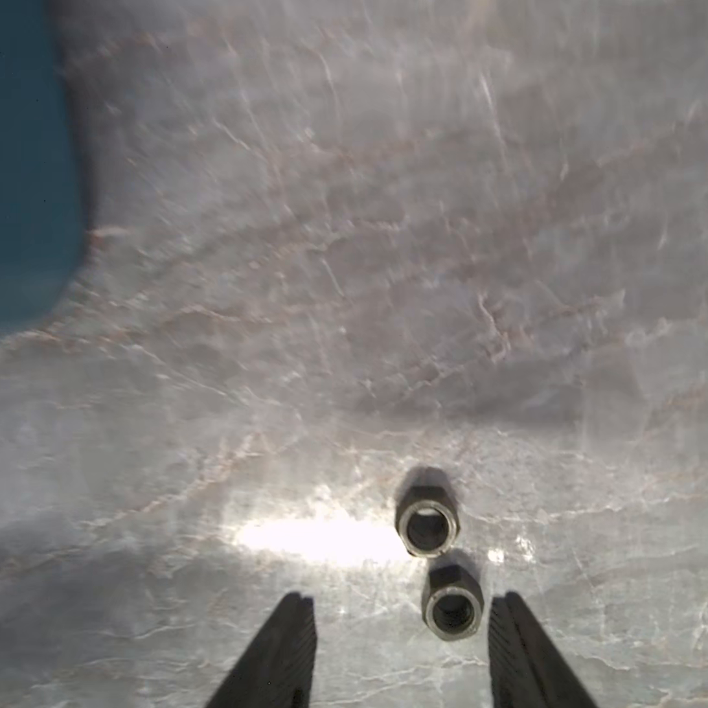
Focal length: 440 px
the black nut at (452, 609) left or right of hand	Right.
gripper approach offset of the black nut at (452, 609)	0.046 m.
